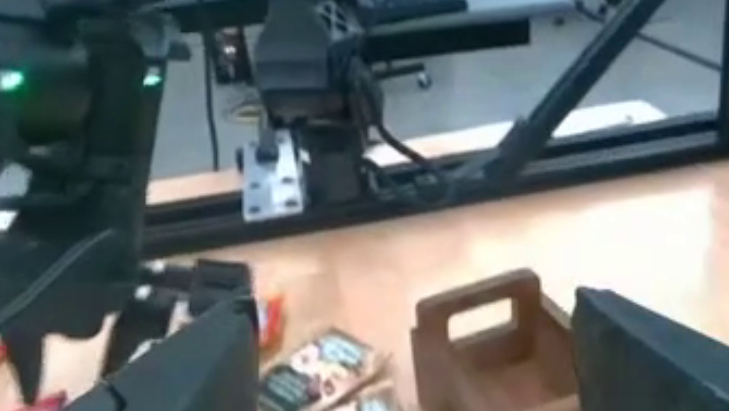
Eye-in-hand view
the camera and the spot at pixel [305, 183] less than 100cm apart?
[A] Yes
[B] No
[A] Yes
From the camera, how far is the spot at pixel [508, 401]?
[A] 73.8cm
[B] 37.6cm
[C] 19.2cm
[B] 37.6cm
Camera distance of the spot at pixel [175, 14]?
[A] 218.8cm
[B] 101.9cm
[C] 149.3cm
[B] 101.9cm
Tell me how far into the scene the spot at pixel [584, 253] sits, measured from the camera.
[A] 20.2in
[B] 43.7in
[A] 20.2in
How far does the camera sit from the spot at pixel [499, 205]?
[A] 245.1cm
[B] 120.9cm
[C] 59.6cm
[C] 59.6cm
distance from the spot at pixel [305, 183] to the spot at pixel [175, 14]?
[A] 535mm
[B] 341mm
[A] 535mm
